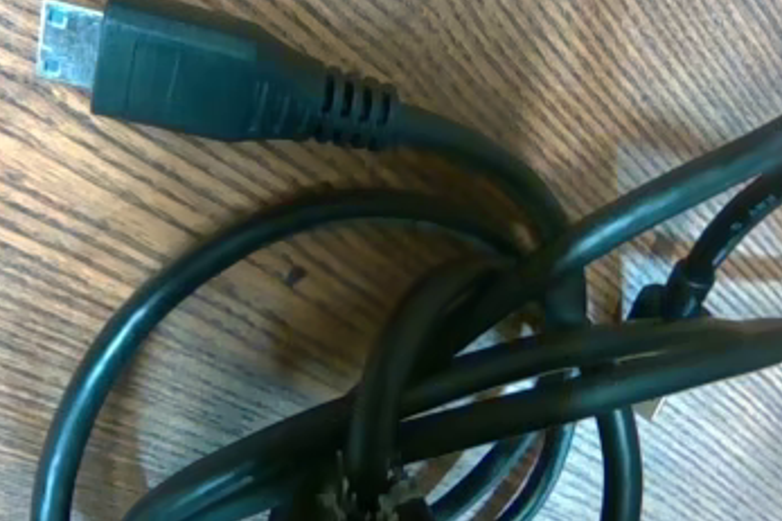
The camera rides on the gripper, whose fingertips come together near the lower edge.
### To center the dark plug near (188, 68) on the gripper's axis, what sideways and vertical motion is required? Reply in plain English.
To line the gripper up with the dark plug near (188, 68) in its own frame, it should move 2.1 centimetres to the left and 5.3 centimetres up.

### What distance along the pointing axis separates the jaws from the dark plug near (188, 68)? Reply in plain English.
In the gripper's forward direction, the gap from the tips to the dark plug near (188, 68) measures 2.1 centimetres.

